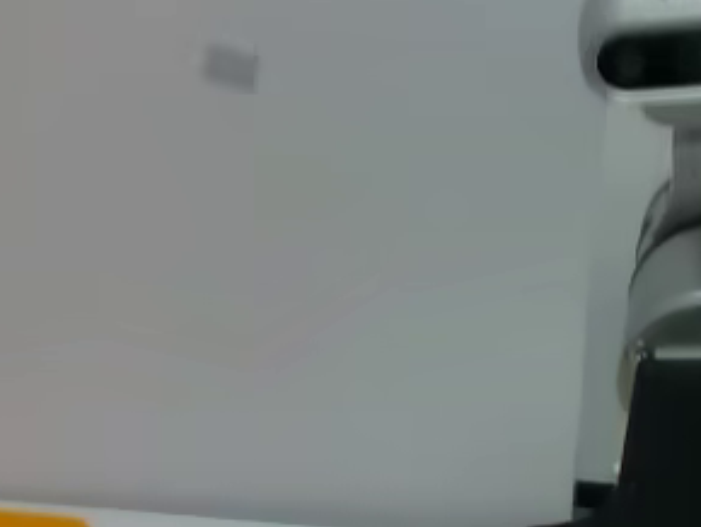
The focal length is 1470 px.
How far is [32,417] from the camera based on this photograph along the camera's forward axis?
86.6 centimetres

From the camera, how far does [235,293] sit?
838 millimetres

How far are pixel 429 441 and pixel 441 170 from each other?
156 mm

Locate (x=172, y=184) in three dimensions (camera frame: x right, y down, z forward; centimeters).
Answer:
(-9.9, -4.4, 83.1)

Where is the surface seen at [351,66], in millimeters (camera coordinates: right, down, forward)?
(1, -106, 808)

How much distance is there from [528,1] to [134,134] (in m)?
0.227

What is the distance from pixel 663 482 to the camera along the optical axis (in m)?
0.381

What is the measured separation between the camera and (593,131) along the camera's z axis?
800mm

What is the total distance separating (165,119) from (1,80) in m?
0.093

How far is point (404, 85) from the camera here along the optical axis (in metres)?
0.806

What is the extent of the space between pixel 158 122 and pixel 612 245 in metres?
1.888

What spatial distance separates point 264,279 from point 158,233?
65 mm

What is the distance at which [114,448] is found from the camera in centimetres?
86.3

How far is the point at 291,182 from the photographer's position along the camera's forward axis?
823 mm

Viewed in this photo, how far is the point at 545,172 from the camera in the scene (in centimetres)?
80.6

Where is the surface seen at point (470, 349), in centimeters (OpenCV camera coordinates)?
(6.8, 4.8, 82.9)

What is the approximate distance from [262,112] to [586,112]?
176 millimetres

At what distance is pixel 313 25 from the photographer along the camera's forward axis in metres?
0.806
